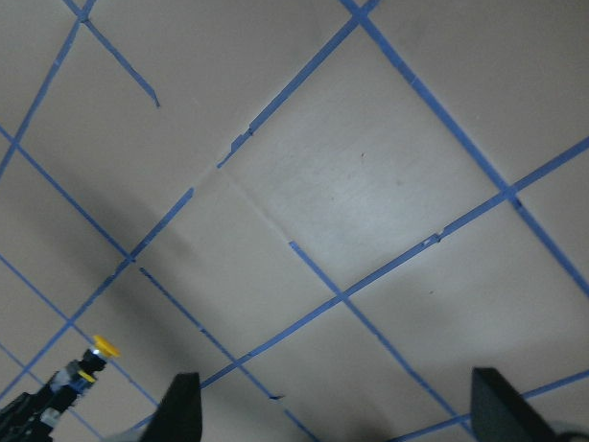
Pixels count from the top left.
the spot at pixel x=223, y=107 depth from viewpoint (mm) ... 537
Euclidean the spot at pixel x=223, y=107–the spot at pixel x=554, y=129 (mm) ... 359
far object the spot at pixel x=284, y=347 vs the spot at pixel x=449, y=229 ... spot at pixel x=284, y=347
